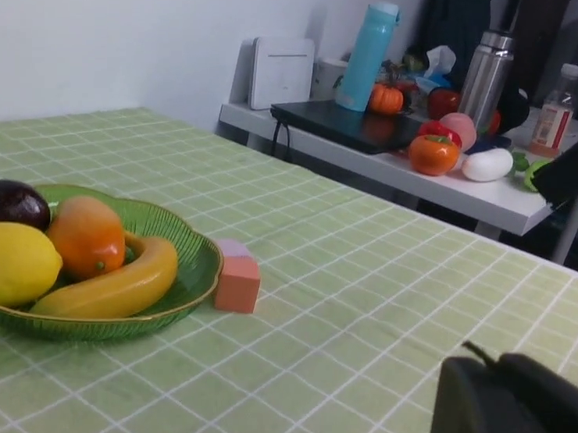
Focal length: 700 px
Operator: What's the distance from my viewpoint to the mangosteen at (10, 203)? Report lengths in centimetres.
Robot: approx. 54.9 cm
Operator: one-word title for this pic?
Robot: Produce
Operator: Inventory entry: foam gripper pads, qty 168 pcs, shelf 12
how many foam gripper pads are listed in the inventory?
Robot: There are 168 pcs of foam gripper pads listed.
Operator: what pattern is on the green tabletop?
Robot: It has a grid of pale lines that makes it look tiled.
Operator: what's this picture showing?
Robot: A green bowl of toy-looking fruit sits on a green table, with a white side table behind it holding bottles and more produce.
